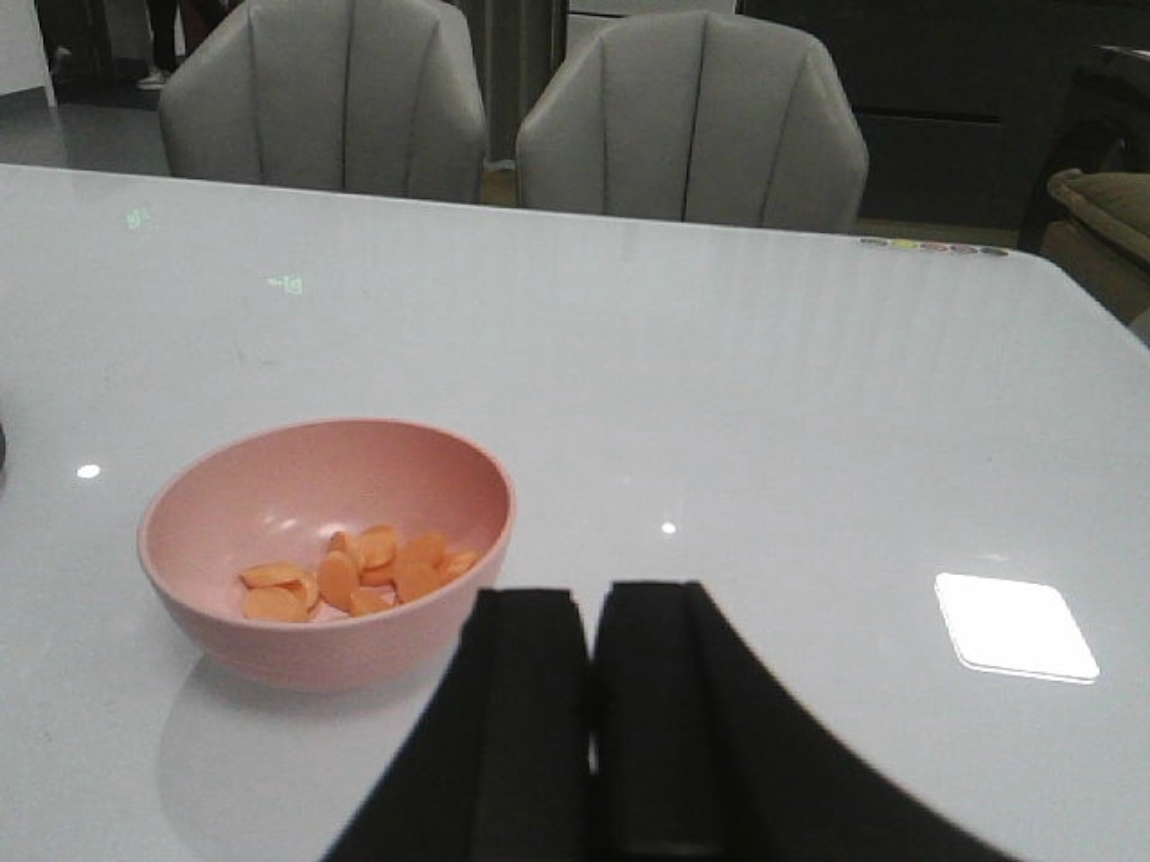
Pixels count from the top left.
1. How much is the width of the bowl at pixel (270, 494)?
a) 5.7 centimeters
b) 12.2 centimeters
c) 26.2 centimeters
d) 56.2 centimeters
b
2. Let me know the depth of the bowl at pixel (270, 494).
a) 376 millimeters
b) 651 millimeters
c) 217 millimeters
a
